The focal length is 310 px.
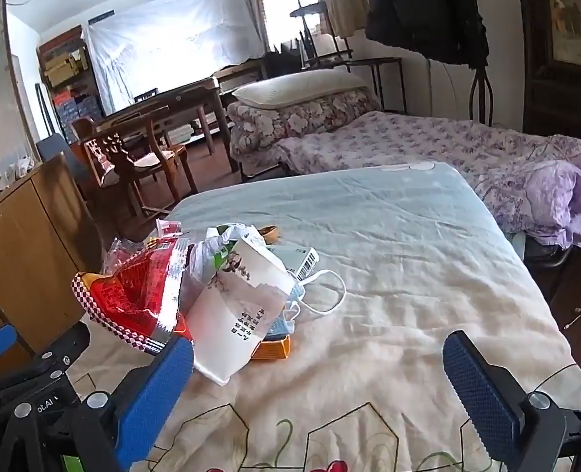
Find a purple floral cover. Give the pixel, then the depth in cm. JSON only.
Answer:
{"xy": [442, 149], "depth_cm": 99.7}

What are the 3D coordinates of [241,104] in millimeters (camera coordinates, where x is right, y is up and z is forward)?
(-275, 718, 1555)

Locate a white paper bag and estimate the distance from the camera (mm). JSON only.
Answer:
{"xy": [243, 309], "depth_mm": 178}

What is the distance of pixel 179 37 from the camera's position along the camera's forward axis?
2.76 meters

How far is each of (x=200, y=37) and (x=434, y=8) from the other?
9.657 ft

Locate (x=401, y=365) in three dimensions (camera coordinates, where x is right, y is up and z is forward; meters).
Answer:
(0.071, -0.084, 0.176)

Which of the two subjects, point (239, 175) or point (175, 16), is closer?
point (239, 175)

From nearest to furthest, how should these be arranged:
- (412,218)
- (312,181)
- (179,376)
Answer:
(179,376), (412,218), (312,181)

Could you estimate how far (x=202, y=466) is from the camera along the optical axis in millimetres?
144

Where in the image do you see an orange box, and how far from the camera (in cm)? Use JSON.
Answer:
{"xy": [273, 349], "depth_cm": 19.8}

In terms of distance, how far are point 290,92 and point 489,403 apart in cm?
160.4

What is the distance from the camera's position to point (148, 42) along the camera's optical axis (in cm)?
264.5

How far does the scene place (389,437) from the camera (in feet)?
0.45

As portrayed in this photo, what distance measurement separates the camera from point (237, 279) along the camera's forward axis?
7.10 inches

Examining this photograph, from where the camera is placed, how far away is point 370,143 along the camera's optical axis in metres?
1.28

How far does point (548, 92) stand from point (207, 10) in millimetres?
3477

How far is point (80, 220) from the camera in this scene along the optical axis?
4.310 ft

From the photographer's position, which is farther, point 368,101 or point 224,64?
point 224,64

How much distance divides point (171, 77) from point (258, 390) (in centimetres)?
354.5

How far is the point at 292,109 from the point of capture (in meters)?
1.44
